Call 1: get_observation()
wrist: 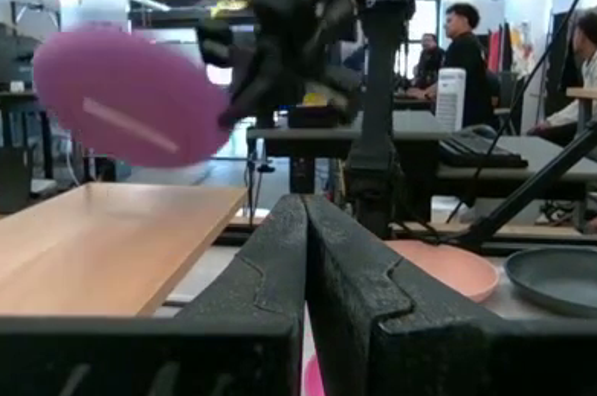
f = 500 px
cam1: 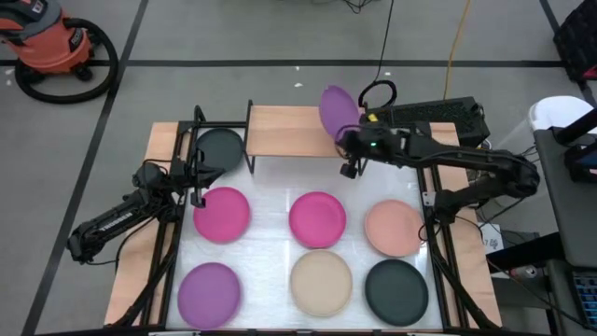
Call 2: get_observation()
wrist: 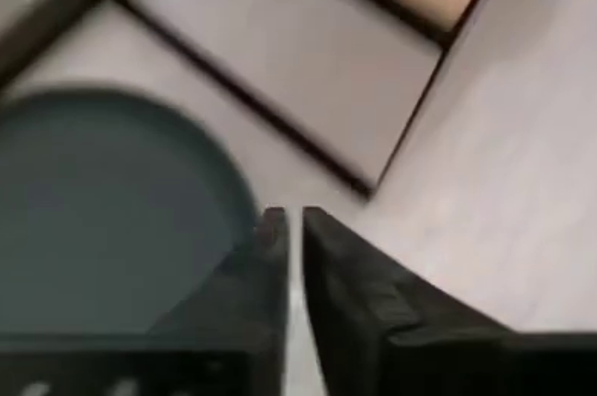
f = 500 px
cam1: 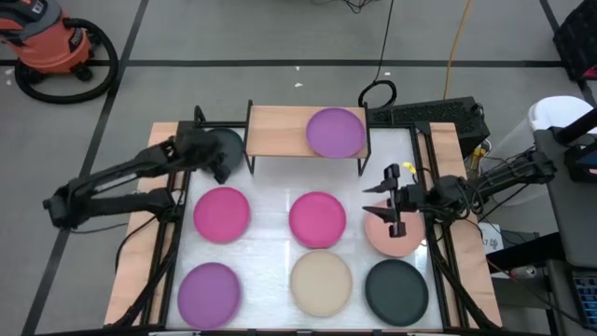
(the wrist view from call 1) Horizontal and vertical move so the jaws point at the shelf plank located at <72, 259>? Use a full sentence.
The offset is 140 millimeters to the left and 141 millimeters down.
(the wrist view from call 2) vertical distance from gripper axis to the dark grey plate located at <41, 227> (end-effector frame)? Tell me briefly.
A correction of 74 millimeters down.
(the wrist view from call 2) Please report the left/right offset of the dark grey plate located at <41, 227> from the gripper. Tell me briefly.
About 122 millimeters to the left, I think.
